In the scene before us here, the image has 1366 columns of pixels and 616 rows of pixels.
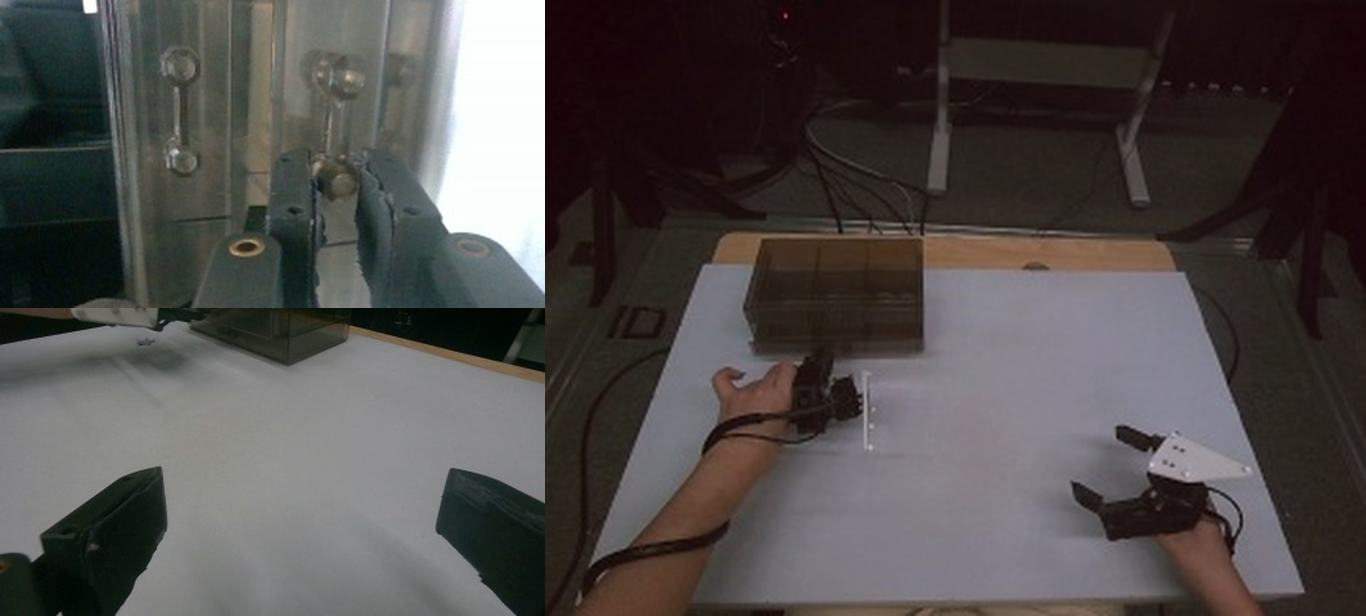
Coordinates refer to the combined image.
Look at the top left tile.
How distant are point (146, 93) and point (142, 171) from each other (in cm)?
2.3

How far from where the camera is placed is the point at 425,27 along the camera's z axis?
131 mm

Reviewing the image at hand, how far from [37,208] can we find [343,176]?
1.30 m

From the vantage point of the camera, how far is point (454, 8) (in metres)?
0.13

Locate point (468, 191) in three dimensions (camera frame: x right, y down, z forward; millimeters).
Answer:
(63, 12, 129)

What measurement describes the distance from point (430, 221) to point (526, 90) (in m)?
0.06

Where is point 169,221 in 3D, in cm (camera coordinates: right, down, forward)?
(-3.2, 2.2, 13.1)

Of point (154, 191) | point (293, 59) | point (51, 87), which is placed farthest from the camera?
point (51, 87)

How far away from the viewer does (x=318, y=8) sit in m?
0.10

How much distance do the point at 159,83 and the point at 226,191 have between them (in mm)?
39

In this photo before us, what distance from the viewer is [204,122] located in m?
0.12

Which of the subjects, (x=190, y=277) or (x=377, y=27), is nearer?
(x=377, y=27)

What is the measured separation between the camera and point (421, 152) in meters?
0.14

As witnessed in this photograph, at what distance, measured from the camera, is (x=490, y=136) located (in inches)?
4.66

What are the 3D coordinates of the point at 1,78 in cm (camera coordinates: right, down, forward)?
(-100.6, -27.9, 159.0)

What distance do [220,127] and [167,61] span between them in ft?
0.08

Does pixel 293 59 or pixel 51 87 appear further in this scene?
pixel 51 87

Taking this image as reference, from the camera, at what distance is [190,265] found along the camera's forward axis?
13.3 centimetres

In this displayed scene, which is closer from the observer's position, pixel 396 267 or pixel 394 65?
pixel 396 267

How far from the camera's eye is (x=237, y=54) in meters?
0.12

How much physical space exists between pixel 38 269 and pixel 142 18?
1.14 metres

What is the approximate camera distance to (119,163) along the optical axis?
0.392 ft

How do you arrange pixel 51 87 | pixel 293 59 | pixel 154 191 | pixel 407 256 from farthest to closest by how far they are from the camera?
pixel 51 87, pixel 154 191, pixel 293 59, pixel 407 256
